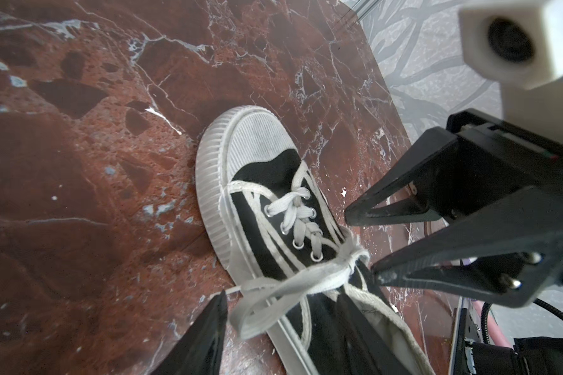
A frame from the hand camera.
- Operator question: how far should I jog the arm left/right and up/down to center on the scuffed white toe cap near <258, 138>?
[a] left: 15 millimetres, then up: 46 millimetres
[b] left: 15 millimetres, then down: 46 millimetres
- a
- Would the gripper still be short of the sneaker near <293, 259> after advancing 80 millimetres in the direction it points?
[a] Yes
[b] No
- b
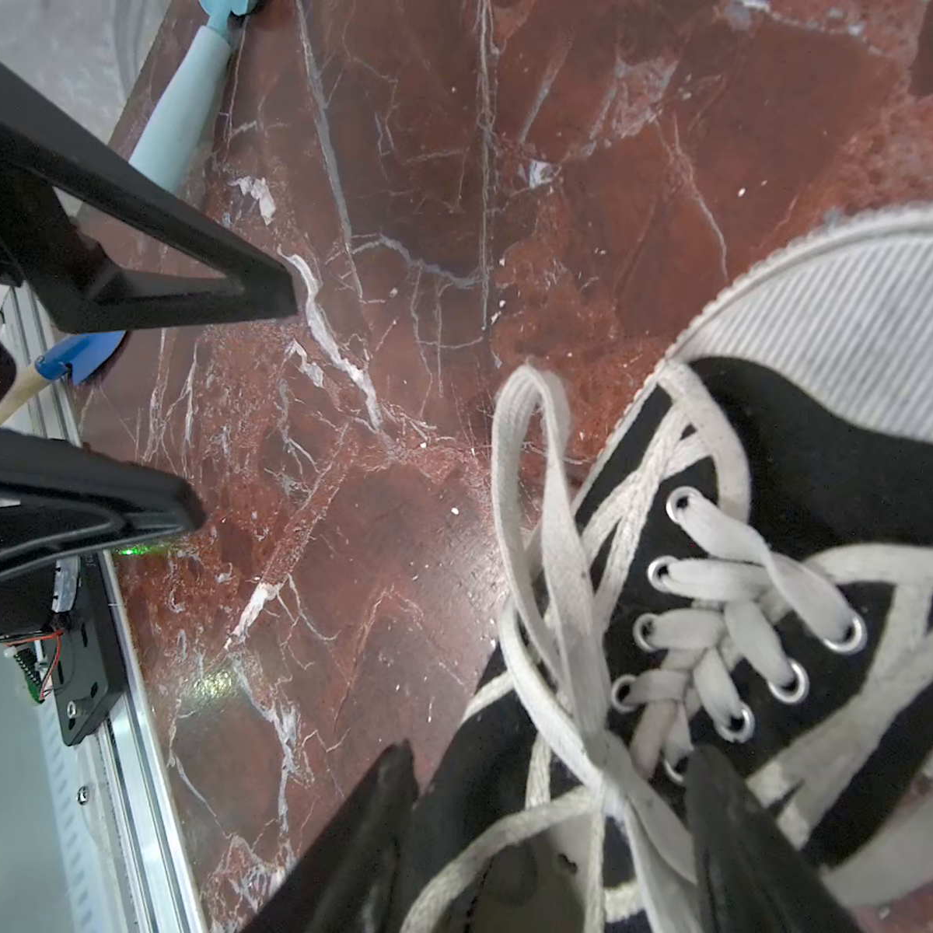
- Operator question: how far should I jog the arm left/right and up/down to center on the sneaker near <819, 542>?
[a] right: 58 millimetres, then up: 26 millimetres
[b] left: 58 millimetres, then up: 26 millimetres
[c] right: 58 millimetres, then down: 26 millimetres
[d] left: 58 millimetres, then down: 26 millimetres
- a
